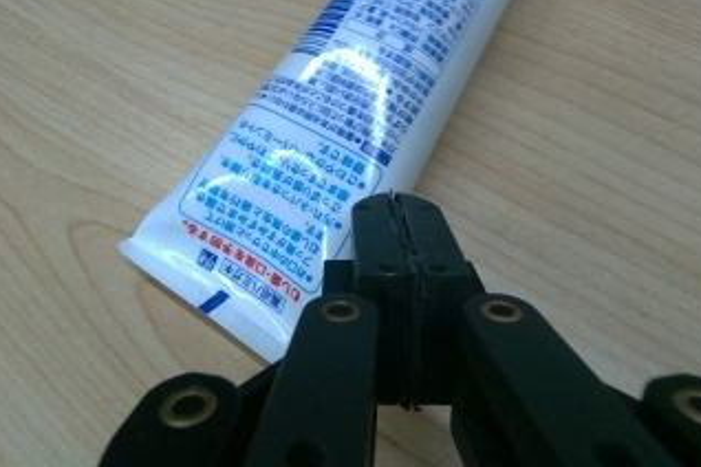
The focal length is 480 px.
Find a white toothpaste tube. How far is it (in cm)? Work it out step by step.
Position in the image: (327, 142)
Opposite edges: (283, 60), (423, 168)
Size in the image = √((423 − 283)² + (168 − 60)²) = 177 px
Actual size ≈ 4.6 cm
Distance from the camera = focal length × actual size ÷ size in the image = 480 × 4.6 ÷ 177 = 12.5 cm
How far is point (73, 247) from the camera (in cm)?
12.9
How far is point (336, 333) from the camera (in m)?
0.065
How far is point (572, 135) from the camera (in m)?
0.133
